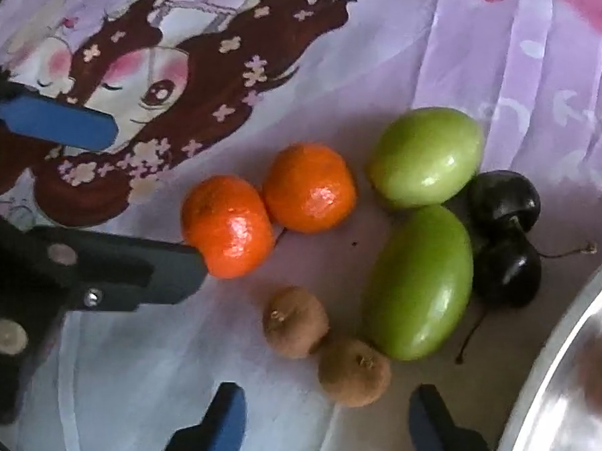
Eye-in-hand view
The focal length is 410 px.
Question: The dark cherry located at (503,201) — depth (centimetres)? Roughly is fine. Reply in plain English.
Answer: From the viewpoint of this photo, the dark cherry located at (503,201) is 14 cm away.

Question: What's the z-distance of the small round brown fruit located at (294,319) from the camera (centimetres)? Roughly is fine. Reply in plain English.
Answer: Along the camera's viewing axis, the small round brown fruit located at (294,319) is 14 cm out.

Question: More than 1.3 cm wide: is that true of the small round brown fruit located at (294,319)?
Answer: yes

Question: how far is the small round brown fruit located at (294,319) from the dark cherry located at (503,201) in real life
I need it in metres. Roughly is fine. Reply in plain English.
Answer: The dark cherry located at (503,201) and the small round brown fruit located at (294,319) sit about 0.09 m from each other.

